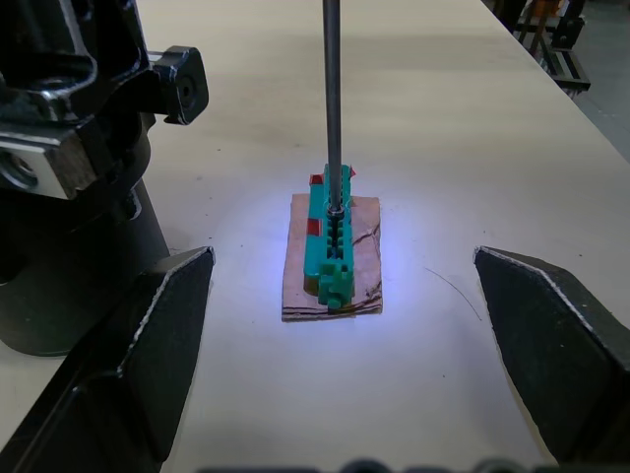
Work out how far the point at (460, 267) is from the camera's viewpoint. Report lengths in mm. 115
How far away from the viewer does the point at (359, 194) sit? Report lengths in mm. 141
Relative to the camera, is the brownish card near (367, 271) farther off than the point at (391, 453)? yes
